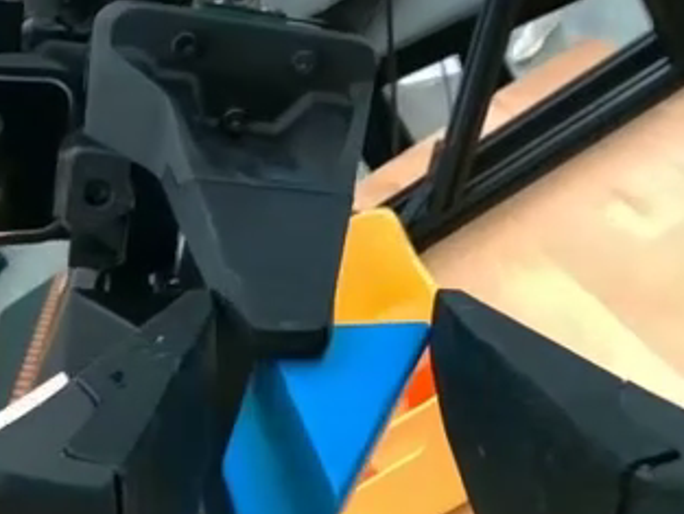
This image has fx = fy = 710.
Looking at this photo, what's the depth of the blue block at (317, 434)? Answer in centimeters. Number only. 9.0
Distance between pixel (610, 250) and the blue block at (317, 434) please
Answer in centimeters. Number only. 40.3
How far back from the lens is pixel (562, 497)? Answer in centimeters. Number only. 7.4
Between pixel (610, 250) and pixel (499, 162), what's closest to the camera? pixel (610, 250)
Range to pixel (348, 512)? Answer in centimeters. Number only. 34.2
Which of pixel (606, 49) and pixel (571, 197) is at the greater distance from the camera? pixel (606, 49)
